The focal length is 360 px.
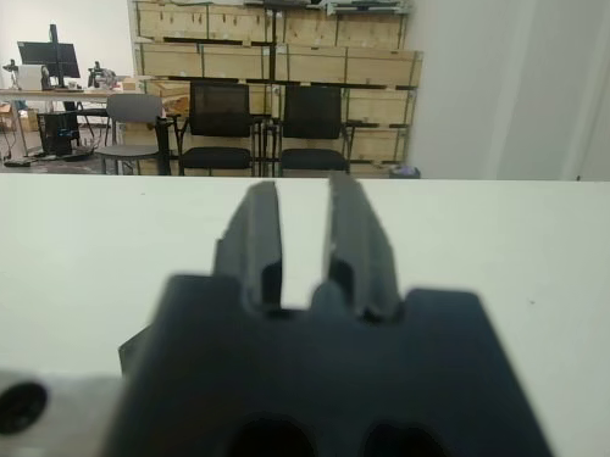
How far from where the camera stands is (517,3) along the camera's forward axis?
2.301 metres

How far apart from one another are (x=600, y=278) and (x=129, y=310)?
1.393 ft

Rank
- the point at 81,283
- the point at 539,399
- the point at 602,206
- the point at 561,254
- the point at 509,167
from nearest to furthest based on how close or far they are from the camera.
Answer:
the point at 539,399, the point at 81,283, the point at 561,254, the point at 602,206, the point at 509,167

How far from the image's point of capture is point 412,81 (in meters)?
2.718

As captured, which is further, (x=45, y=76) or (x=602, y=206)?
(x=45, y=76)

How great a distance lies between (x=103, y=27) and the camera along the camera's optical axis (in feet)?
11.787

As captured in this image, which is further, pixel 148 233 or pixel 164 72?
pixel 164 72

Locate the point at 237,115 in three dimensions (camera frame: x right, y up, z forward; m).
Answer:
(-0.473, 0.793, 2.478)

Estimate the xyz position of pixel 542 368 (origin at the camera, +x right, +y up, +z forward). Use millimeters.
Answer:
(152, -90, 236)

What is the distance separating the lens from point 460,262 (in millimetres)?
369

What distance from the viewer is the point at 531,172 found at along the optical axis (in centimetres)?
259.1

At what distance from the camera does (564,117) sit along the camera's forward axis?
2463 millimetres

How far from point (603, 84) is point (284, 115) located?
2.165m

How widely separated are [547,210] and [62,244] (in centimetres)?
63.2

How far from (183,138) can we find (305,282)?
7.784ft

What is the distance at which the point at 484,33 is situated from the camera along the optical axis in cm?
240.0

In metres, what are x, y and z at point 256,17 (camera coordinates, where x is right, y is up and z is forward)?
(-0.369, 1.616, 2.694)

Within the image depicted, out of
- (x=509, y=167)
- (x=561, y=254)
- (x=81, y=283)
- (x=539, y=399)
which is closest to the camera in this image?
(x=539, y=399)

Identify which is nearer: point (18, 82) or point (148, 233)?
point (148, 233)

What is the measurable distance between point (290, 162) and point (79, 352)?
2.339m

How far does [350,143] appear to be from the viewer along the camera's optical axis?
2.846 m

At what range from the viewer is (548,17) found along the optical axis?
2246 mm

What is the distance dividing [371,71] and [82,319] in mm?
2818
